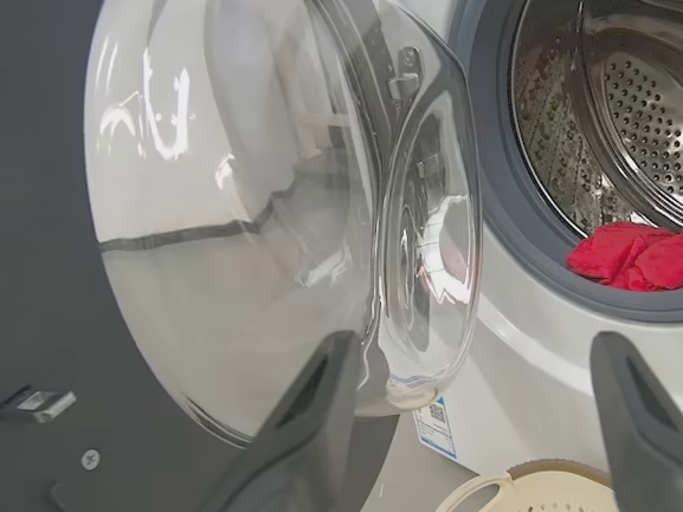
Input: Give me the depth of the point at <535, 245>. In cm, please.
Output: 53.0 centimetres
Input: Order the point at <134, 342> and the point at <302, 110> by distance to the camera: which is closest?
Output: the point at <134, 342>
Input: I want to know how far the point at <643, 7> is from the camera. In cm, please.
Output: 70.6 centimetres
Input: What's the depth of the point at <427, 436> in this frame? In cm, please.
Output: 77.4 centimetres
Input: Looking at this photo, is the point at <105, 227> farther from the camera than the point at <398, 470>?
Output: no
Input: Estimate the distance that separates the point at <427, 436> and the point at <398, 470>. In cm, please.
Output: 7.4 centimetres
